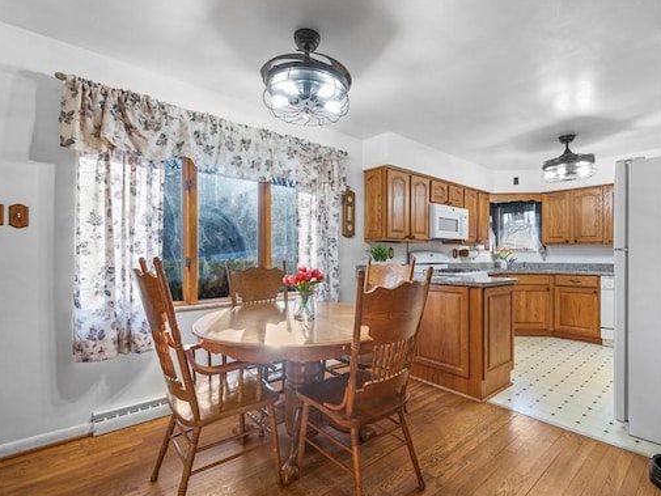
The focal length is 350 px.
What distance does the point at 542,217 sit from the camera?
5002 millimetres

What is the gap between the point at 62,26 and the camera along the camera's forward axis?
7.06 ft

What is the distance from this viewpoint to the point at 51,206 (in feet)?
7.32

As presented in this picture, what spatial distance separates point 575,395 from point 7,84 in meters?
4.31

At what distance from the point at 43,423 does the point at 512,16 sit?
3.56m

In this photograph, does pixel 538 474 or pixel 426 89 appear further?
pixel 426 89

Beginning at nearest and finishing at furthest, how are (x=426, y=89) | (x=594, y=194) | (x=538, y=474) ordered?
1. (x=538, y=474)
2. (x=426, y=89)
3. (x=594, y=194)

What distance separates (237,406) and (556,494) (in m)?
1.54

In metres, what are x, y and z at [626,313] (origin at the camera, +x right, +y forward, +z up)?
(1.90, 2.13, -0.42)

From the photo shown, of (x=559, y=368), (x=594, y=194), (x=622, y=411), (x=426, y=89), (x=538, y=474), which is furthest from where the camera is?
(x=594, y=194)

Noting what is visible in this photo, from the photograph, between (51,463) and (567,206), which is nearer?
(51,463)

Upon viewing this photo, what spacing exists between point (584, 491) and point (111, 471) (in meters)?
2.35

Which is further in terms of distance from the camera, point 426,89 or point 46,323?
point 426,89

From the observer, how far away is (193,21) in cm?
204

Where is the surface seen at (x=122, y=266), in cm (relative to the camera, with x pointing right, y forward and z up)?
(-135, 237, -12)

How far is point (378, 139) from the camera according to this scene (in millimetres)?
3822

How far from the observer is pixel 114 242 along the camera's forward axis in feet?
7.67

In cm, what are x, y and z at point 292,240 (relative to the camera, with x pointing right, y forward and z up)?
(-36, 345, 7)

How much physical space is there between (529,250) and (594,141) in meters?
1.88

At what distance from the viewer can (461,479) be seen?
1671 mm

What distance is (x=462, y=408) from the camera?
244 cm

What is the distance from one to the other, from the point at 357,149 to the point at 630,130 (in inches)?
112

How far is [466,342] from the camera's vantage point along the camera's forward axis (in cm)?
264
